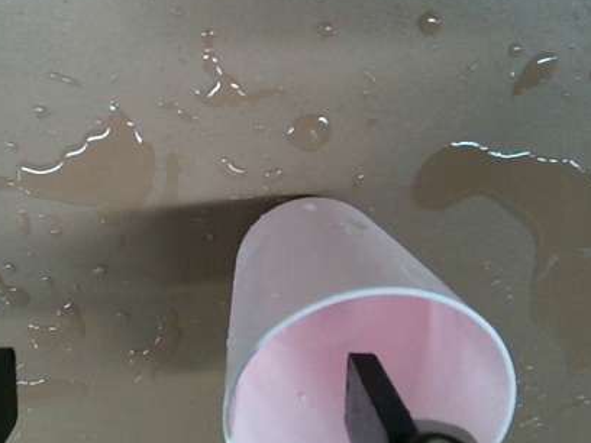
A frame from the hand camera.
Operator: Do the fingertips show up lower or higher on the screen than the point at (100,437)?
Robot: higher
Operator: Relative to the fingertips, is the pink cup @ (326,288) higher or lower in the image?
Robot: higher
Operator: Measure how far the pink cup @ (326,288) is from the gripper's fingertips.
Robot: 2.2 in
